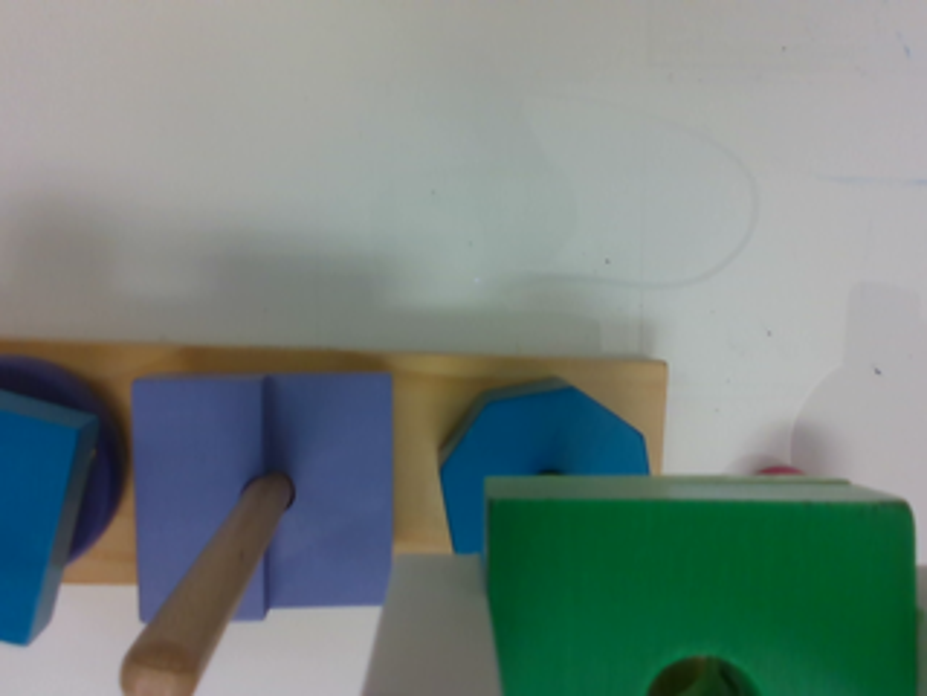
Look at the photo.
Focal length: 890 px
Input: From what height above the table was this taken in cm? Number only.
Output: 33.2
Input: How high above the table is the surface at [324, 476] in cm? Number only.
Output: 4.6
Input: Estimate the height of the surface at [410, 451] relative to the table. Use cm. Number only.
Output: 1.5
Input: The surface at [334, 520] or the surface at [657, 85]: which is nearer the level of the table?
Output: surface at [657, 85]
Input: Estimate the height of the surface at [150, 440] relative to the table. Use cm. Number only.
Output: 5.5
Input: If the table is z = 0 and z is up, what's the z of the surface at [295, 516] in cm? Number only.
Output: 4.6
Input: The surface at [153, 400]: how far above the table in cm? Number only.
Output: 5.6
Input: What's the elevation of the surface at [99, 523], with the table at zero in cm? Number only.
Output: 3.0
